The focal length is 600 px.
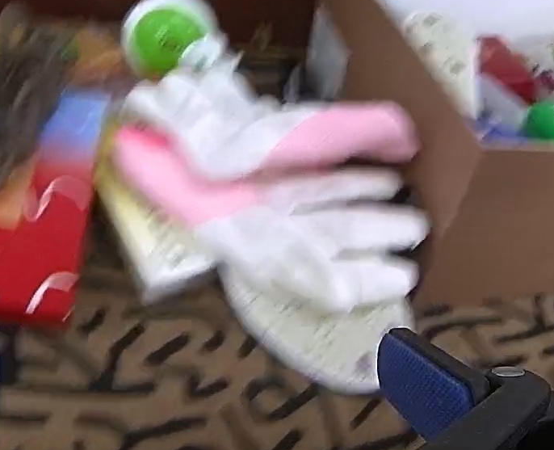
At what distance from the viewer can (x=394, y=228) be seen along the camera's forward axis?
30.4 centimetres

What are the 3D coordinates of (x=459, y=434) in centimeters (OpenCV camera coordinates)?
(2.7, 3.0, 8.1)

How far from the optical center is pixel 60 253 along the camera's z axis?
0.269m

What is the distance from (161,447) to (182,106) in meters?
0.185

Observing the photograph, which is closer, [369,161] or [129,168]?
[129,168]

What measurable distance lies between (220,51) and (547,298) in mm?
277

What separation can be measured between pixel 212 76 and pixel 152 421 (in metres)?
0.218

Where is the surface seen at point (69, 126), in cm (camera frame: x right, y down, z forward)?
(-11.2, -5.4, 31.1)

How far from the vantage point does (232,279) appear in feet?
0.991

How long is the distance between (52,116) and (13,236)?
0.079 meters

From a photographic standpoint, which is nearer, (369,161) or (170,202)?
(170,202)

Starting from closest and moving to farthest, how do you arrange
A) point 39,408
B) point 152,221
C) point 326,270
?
point 39,408, point 326,270, point 152,221

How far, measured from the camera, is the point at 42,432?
0.782 ft

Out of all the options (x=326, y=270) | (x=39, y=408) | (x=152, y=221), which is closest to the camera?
(x=39, y=408)

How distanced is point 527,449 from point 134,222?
253mm

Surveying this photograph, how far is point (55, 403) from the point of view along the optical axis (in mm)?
250

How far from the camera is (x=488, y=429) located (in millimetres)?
82

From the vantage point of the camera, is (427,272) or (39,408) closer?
(39,408)

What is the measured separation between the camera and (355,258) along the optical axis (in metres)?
0.302

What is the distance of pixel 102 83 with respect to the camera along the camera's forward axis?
37.7cm

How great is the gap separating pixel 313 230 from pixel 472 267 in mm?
94

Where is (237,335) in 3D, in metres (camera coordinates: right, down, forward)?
(-0.019, 0.055, 0.298)

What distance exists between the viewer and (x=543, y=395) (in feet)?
0.305
